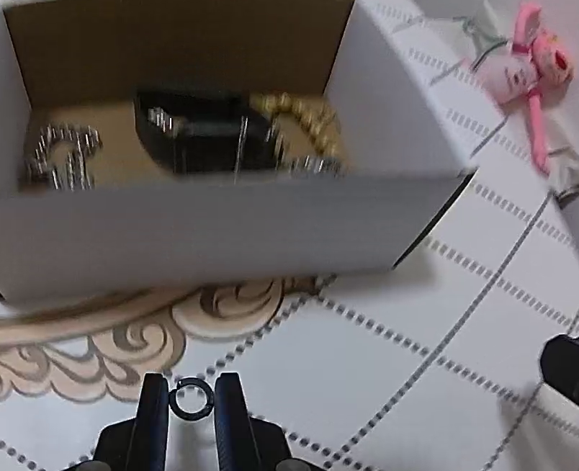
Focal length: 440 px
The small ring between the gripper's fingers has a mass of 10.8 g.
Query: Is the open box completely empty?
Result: No, there are several items inside it.
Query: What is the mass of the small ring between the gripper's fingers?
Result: 10.8 g
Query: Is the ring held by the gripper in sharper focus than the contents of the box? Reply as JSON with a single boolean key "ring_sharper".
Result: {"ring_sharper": true}
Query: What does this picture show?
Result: A dark gripper holds a small ring above a white patterned surface, in front of an open box with a few items inside and a pink toy-like object off to the side.
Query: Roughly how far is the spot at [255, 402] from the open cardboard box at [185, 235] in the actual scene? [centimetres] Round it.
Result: 7 cm
